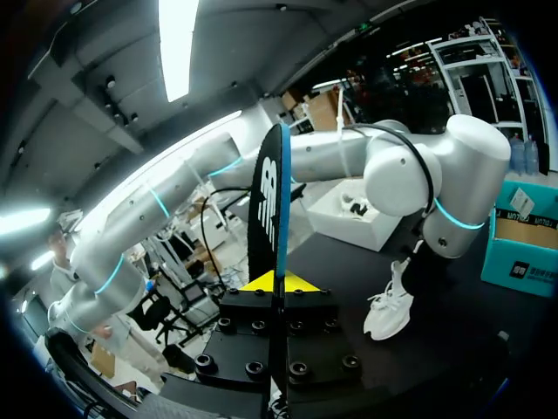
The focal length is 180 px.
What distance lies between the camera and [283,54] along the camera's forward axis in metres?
3.20

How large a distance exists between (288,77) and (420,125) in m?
3.31

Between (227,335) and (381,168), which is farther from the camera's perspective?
(381,168)

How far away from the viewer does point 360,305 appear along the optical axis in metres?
0.45

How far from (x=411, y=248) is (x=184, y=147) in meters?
4.87

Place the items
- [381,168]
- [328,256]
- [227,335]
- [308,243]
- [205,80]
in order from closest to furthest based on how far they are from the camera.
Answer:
[227,335] → [381,168] → [328,256] → [308,243] → [205,80]

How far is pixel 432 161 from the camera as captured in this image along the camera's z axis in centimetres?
16.1

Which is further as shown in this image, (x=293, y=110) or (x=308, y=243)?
(x=293, y=110)

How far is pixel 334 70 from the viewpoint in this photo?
3441 mm

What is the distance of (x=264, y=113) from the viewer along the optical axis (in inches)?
189.88

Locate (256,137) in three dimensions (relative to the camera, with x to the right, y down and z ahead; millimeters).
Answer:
(-622, -1853, 4805)

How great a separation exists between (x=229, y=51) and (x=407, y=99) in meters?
3.54

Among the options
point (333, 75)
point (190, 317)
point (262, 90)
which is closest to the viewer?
point (190, 317)

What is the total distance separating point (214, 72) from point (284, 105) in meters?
2.32

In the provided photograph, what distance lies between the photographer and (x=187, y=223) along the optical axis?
4.07m

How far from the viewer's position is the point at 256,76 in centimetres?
425.2

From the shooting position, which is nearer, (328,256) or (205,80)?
(328,256)

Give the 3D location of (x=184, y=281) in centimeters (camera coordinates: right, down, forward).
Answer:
(-109.8, 88.1, 180.2)

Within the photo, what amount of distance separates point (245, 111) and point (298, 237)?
391.2 centimetres

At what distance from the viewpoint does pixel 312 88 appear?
4.18 meters

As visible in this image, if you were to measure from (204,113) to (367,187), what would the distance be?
5.04 metres

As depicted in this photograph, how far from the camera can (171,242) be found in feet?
12.08

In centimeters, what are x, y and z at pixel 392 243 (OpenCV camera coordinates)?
(41.9, 14.3, 58.0)
